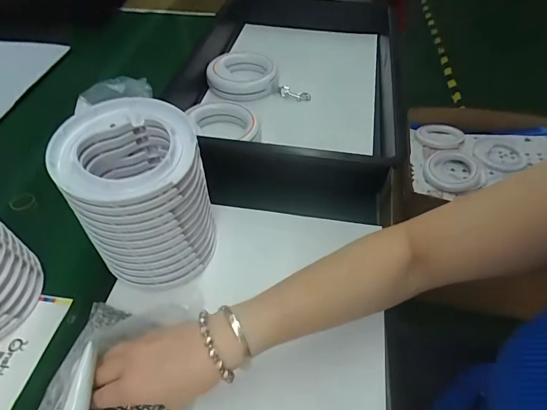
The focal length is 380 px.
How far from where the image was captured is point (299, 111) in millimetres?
720

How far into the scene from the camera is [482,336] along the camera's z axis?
41.2cm

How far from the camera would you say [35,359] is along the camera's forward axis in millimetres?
408

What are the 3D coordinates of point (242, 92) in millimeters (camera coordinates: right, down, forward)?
(-55, -200, 680)

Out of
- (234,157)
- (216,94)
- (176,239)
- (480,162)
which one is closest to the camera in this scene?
(176,239)

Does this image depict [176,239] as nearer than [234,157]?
Yes

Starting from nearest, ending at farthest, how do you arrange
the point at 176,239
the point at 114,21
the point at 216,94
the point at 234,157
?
1. the point at 176,239
2. the point at 234,157
3. the point at 216,94
4. the point at 114,21

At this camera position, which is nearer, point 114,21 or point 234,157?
point 234,157

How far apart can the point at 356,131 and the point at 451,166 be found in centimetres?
39.4

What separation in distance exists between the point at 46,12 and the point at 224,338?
1.083 metres

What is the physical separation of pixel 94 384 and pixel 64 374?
1.50 inches

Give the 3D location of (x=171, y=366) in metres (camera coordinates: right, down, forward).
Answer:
(-0.081, 0.128, 0.303)

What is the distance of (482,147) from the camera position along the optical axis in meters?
1.005

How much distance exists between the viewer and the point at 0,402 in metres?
0.377

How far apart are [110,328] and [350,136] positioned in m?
0.569

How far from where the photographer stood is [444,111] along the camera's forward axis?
110.3 centimetres

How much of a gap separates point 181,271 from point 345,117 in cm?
45.8

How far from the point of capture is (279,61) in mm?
749

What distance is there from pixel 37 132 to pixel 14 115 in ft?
0.232

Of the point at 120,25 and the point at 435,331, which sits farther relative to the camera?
the point at 120,25

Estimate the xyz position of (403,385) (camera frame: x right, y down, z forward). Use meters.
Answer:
(0.140, 0.195, 0.412)

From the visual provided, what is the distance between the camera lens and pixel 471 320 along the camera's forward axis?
0.419m

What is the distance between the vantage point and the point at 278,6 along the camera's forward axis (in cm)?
84.6
